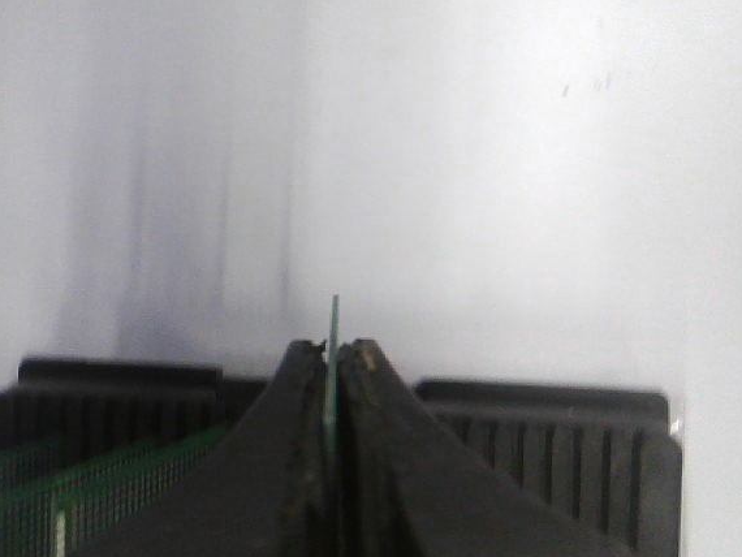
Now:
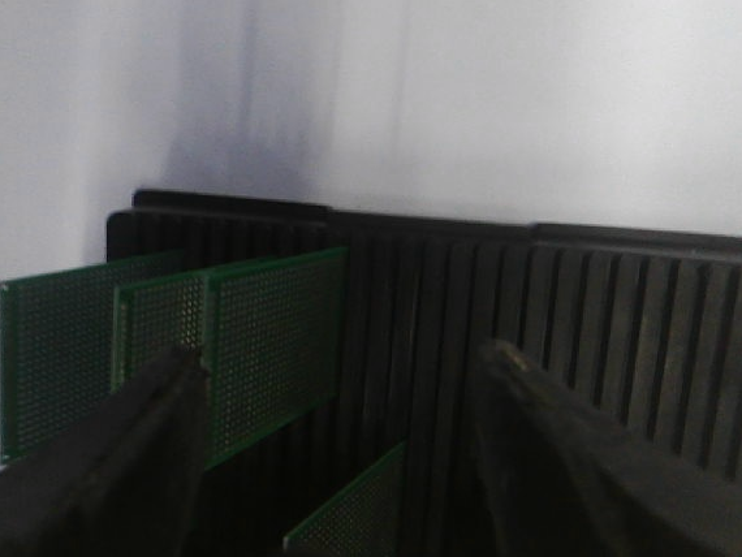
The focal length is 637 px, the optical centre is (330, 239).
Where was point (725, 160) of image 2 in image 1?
[596, 314]
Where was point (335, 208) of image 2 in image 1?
[225, 374]
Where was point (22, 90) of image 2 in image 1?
out of view
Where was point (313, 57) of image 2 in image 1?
[200, 220]
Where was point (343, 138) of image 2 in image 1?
[232, 299]
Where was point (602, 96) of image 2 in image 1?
[476, 255]
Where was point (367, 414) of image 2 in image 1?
out of view
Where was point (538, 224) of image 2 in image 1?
[424, 383]
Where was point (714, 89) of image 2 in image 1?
[578, 246]
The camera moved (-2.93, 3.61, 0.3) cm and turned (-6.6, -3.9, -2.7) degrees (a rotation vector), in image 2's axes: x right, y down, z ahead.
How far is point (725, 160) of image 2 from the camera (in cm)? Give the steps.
Same point in image 1: (596, 314)
Lens distortion: small
Without the rotation = (596, 314) rotated by (6.6, 3.9, 2.7) degrees = (644, 255)
Disparity in y = 255 - 160 = 95 px
Pixels from centre = 255 - 239 = 16 px
Depth = (focal length * move down - pixels from centre * move ahead) / disparity = (637 * 3.61 - 16 * 0.3) / 95 = (2299.57 - 4.8) / 95 = 2294.77 / 95 = 24.2 cm
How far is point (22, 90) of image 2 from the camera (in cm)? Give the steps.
Same point in image 1: out of view, so can't triangulate
Estimated depth: about 31.0 cm
